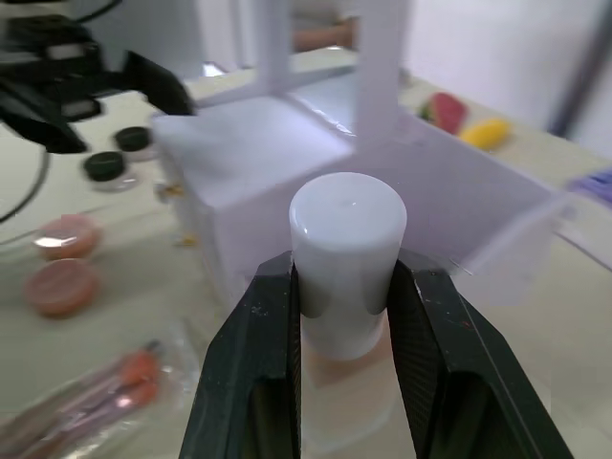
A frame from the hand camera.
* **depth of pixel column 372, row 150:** 28 cm
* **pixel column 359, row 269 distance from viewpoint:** 8 cm
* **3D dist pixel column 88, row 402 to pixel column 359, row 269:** 27 cm
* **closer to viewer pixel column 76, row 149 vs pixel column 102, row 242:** Pixel column 76, row 149
